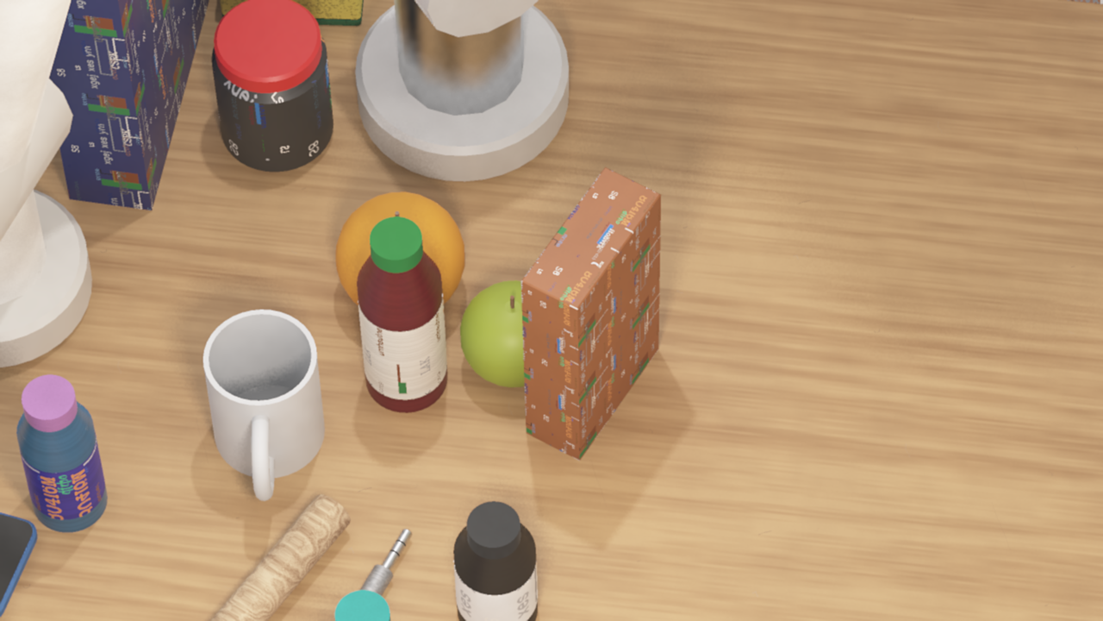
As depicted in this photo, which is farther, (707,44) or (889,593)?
(707,44)

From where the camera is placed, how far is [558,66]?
259.4 centimetres

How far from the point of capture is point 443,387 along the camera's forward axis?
250.2 cm

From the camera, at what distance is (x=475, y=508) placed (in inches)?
92.52

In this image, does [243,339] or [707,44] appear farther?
[707,44]

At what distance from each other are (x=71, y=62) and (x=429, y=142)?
9.20 inches

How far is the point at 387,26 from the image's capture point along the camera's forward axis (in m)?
2.613

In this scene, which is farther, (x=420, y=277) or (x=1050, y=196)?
(x=1050, y=196)

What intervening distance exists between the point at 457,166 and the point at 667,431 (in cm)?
22.0

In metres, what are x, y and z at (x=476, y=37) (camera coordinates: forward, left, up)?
(2.512, 0.044, 0.163)

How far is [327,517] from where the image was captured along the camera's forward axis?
2.432 m

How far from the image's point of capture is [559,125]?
2604 mm

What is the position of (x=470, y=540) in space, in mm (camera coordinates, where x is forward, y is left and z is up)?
(2343, 45, -128)

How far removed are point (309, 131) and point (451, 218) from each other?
0.117 m

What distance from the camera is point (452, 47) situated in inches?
99.10

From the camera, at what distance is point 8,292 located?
2.497 metres

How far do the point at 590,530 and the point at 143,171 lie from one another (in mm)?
355
